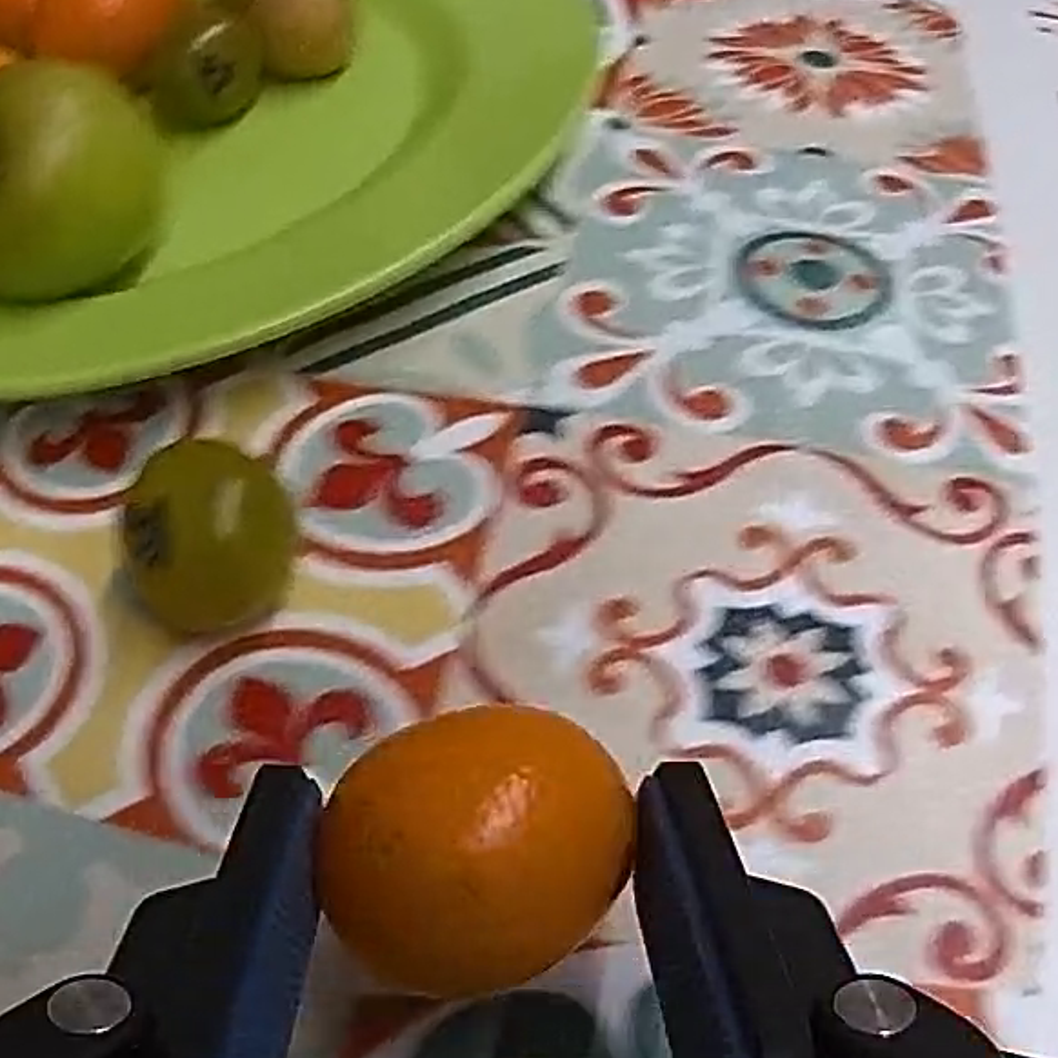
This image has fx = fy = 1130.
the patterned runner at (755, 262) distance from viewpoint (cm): 22.1
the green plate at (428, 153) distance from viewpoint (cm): 22.9
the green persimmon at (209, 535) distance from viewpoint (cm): 15.9
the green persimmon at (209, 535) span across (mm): 27
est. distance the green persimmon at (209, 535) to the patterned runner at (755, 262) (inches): 4.9
